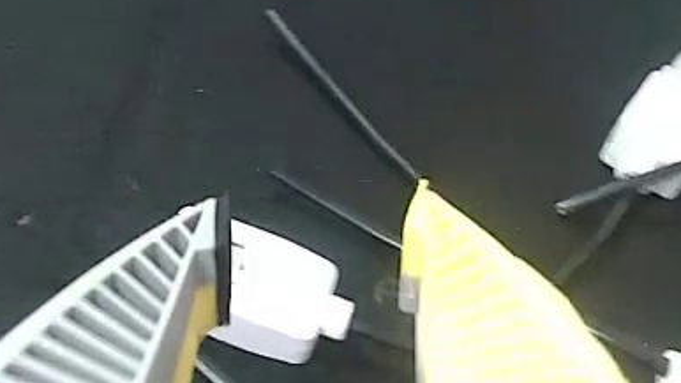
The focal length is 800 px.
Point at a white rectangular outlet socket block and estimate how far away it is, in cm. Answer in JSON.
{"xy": [283, 304], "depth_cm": 22.5}
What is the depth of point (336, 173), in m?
0.284
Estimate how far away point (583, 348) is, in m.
0.091
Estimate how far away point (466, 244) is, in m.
0.118
